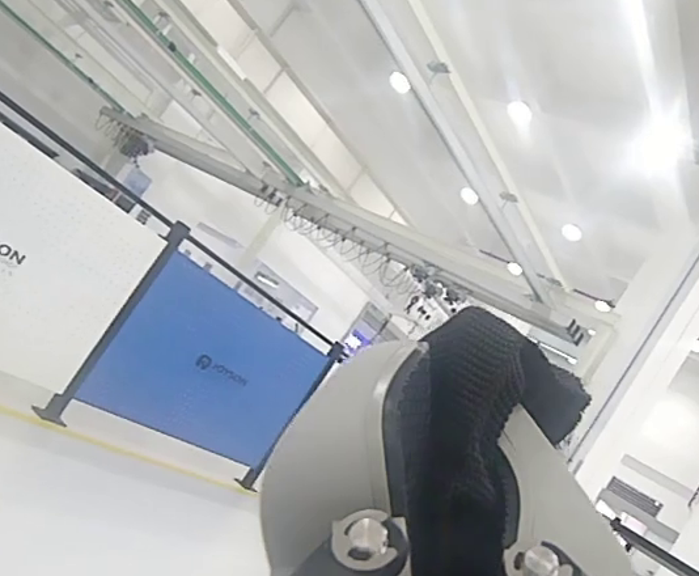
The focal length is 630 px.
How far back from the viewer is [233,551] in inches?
115.11

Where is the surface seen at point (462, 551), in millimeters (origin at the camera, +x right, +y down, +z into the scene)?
(20, 48, 108)

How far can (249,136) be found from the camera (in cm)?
679.8

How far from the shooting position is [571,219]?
6.344m

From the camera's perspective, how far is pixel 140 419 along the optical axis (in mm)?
3621

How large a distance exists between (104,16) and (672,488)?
7753mm

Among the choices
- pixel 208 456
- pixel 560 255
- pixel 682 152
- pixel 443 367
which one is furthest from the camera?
pixel 560 255

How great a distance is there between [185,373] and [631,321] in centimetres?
352.5

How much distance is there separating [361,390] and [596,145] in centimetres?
578.6

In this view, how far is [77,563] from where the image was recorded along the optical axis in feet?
6.905

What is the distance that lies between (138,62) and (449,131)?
300.6cm

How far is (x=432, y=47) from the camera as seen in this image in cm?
506.8

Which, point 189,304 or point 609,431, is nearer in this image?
point 189,304

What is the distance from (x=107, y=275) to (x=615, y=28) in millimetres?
3571

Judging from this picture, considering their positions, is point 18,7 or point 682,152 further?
point 18,7

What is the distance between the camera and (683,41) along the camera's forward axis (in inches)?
161.88

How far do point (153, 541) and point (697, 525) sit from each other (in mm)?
6792

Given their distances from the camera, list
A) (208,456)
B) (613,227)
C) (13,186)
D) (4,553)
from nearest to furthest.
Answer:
(4,553)
(13,186)
(208,456)
(613,227)

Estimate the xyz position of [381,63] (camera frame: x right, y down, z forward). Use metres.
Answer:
(0.306, -1.963, 5.989)

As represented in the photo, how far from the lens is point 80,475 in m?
2.826

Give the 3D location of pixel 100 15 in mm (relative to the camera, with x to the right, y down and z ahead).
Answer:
(-2164, -2364, 6350)

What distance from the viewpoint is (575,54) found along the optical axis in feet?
15.703
